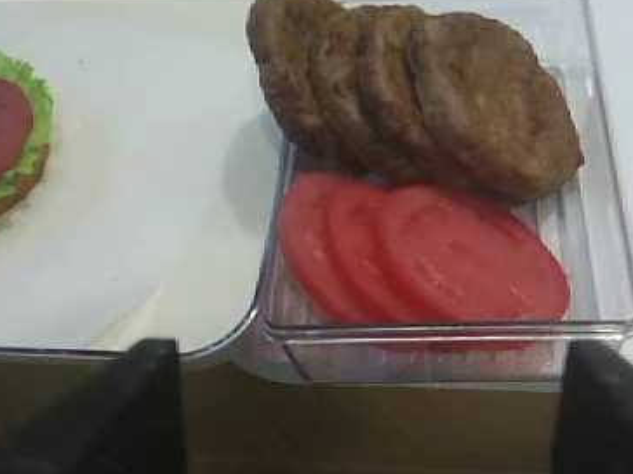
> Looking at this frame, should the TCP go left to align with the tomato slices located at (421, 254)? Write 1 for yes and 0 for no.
0
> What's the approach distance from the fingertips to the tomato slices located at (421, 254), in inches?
7.2 inches.
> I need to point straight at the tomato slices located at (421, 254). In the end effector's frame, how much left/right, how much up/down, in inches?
Right: 0.8 inches / down: 2.2 inches.
